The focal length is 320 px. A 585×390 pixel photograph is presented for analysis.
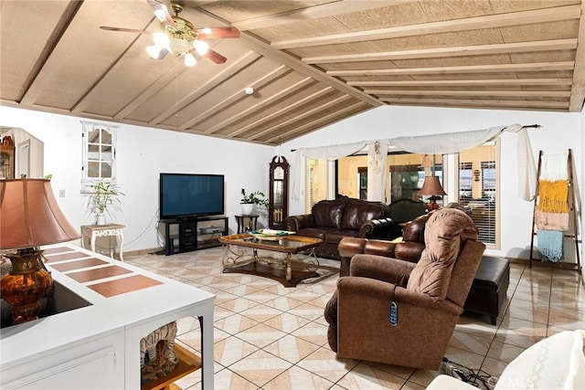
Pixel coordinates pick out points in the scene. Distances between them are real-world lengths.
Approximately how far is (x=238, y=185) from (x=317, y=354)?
5488 millimetres

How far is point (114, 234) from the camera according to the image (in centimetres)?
503

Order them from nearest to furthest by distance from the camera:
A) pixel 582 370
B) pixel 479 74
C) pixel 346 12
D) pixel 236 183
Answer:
pixel 582 370
pixel 346 12
pixel 479 74
pixel 236 183

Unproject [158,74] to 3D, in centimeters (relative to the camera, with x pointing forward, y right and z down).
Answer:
(420, -175, -158)

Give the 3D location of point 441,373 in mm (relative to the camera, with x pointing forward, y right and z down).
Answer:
(2137, 996, 1188)

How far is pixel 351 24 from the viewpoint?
2.96 meters

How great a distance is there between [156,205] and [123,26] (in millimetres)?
3550

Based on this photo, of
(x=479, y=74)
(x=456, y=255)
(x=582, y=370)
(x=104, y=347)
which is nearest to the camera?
(x=582, y=370)

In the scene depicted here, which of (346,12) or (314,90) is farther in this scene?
(314,90)

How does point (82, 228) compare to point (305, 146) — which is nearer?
point (82, 228)

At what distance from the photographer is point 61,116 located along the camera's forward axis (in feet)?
16.1

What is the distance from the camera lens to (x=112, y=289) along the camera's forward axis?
1.41 m

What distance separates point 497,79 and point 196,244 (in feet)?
17.9

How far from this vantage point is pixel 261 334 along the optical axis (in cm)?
266

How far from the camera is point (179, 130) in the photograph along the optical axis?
6258 millimetres

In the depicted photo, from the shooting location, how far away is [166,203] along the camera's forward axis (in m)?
5.93

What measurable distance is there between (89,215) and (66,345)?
504 cm

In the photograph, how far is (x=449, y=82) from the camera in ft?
13.8

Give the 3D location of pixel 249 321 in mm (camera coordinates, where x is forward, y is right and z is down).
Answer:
(2902, -393, 1150)

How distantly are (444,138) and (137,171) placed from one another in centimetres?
551

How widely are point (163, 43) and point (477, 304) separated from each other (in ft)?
11.9

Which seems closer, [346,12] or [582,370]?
[582,370]

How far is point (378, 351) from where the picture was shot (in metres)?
2.07
